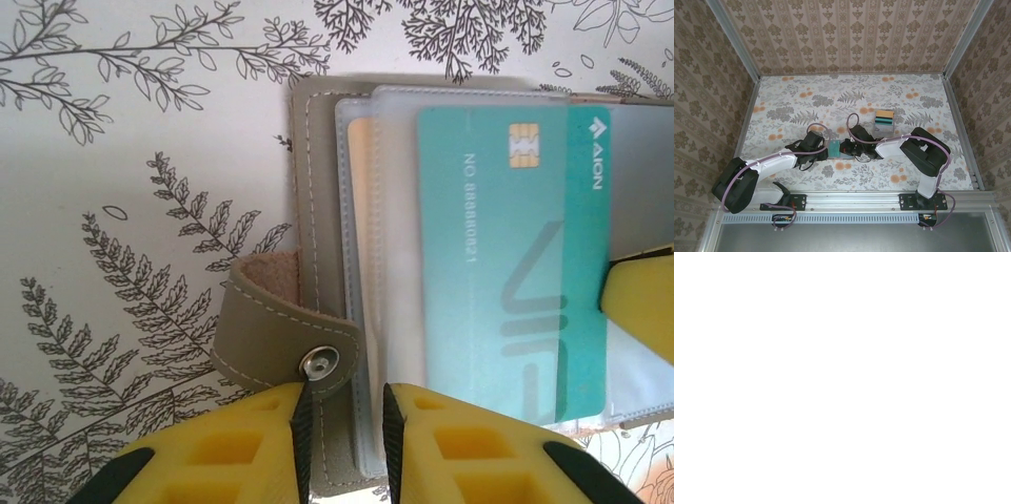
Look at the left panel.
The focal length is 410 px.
Determine whether pixel (480, 287) is located at a distance greater than 20 cm from the camera. True or false?
False.
What's the distance to the card holder at pixel (317, 201) from the camera position, in cm?
~10.2 cm.
Pixel (335, 370) from the card holder at pixel (317, 201), distance, in cm?
~4.1 cm.
Tell me the distance between the camera and pixel (432, 398). Answer in cm.
~8.1 cm.
Looking at this photo, what's the depth of pixel (239, 70), in cm?
~9.6 cm.
How far away does pixel (187, 127) sit from the point where this was shot, in cm?
~9.4 cm.
How far is pixel (61, 245) from me, looking through this camera, in cm?
~8.7 cm.
